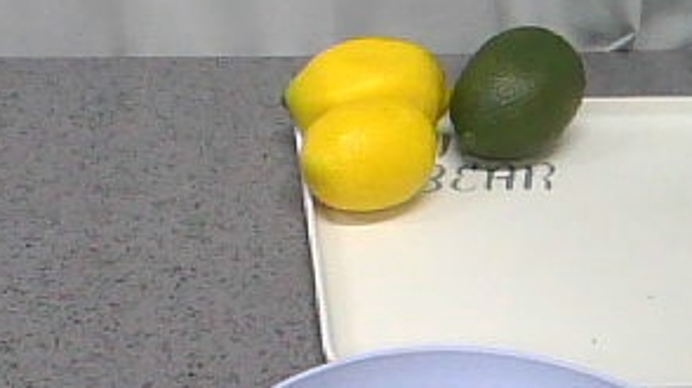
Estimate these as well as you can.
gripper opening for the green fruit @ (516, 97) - 0.069 m
